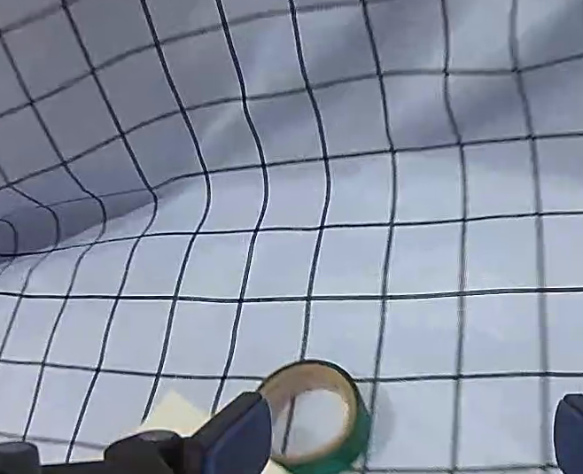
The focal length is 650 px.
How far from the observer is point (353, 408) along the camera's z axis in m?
0.252

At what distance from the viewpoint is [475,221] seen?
0.992 feet

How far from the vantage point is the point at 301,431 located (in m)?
0.266

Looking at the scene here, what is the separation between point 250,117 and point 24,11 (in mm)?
126

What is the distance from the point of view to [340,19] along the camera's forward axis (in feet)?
0.936

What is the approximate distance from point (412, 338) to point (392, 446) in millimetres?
49

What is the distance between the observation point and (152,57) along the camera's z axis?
0.307 m

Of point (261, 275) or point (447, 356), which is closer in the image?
point (447, 356)

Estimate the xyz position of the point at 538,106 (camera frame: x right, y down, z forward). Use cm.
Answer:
(10.7, -5.8, 27.1)

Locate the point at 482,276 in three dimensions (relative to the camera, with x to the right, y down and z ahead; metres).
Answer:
(0.084, 0.018, 0.284)

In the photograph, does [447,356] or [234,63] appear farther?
[234,63]

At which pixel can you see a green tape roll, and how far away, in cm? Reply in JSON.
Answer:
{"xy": [325, 427], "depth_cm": 26.3}

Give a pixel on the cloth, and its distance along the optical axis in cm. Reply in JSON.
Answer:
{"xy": [489, 59], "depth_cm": 26.9}

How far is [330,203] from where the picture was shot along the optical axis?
337 mm

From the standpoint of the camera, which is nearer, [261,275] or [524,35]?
[524,35]

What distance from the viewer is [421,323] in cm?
28.0

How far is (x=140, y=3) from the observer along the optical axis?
11.32 inches

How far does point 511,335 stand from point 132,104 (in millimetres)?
210

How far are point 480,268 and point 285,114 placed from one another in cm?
12.1
